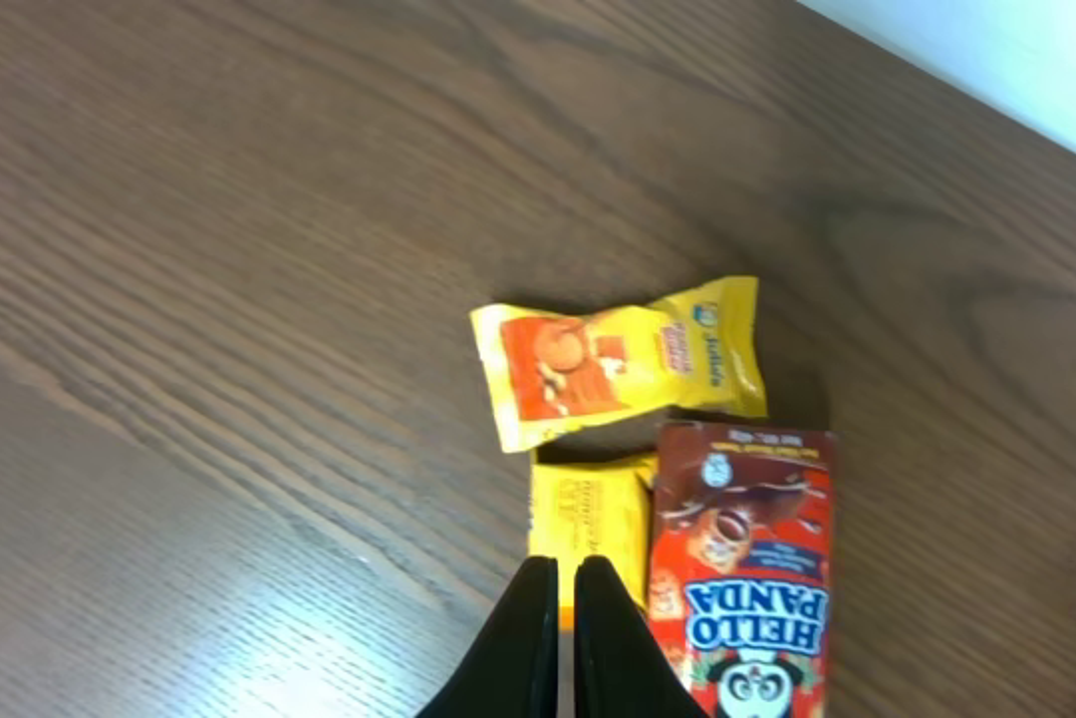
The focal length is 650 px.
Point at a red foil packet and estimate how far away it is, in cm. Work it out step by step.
Location: (742, 565)
Edge pixels: (649, 566), (828, 575)
Apparent size = √((828 − 649)² + (575 − 566)²) = 179 px
Real size ≈ 7.3 cm
Distance from the camera = focal length × real size / apparent size = 650 × 7.3 / 179 = 26.5 cm
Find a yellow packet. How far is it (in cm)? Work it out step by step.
Location: (590, 369)
Edge pixels: (488, 380), (752, 342)
Apparent size = √((752 − 488)² + (380 − 342)²) = 267 px
Real size ≈ 11.9 cm
Distance from the camera = focal length × real size / apparent size = 650 × 11.9 / 267 = 29.0 cm
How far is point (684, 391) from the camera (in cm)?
28.0
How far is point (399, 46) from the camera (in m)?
0.32
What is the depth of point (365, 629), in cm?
28.9
